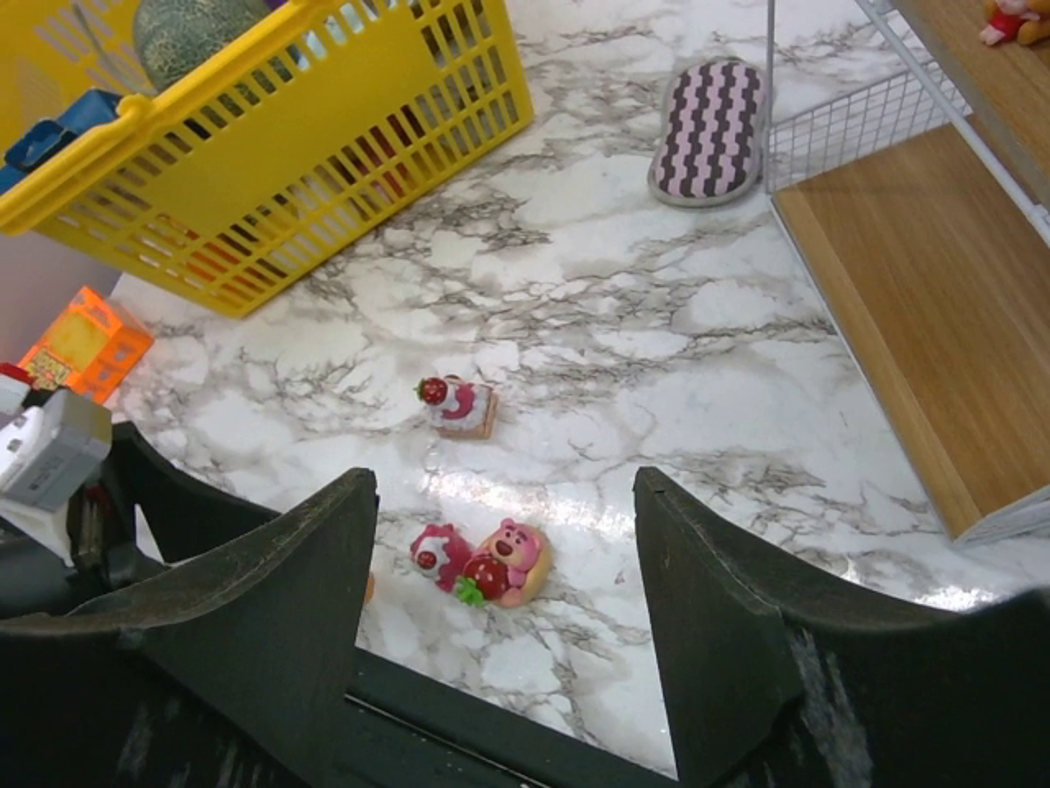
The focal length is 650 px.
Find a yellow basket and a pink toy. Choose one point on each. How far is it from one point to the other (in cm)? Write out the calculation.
Yellow basket: at (223, 184), depth: about 53.0 cm
Pink toy: at (438, 550), depth: about 44.9 cm
Offset across the image: about 34.1 cm
Depth offset = 53.0 - 44.9 = 8.1 cm
Distance = sqrt(offset across the image^2 + depth offset^2) = sqrt(34.1^2 + 8.1^2) = 35.0 cm
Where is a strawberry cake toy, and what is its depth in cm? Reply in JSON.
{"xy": [461, 409], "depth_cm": 50.2}
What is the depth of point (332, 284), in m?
0.657
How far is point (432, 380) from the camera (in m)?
0.490
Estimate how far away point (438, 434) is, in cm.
55.0
